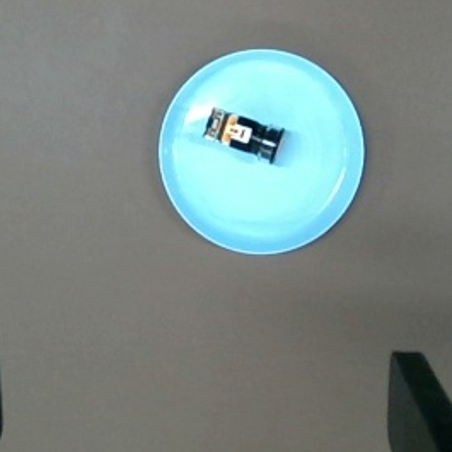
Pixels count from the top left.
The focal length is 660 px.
<question>Hit the blue plate seen at 307,208 from its right side, as seen in the image: would it move toward the picture's middle? Format: JSON</question>
<answer>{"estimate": "yes"}</answer>
<question>If someone looks at a mirrored copy of this photo, which side, right or left, should they search for the blue plate seen at 307,208? Format: JSON</question>
<answer>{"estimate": "left"}</answer>
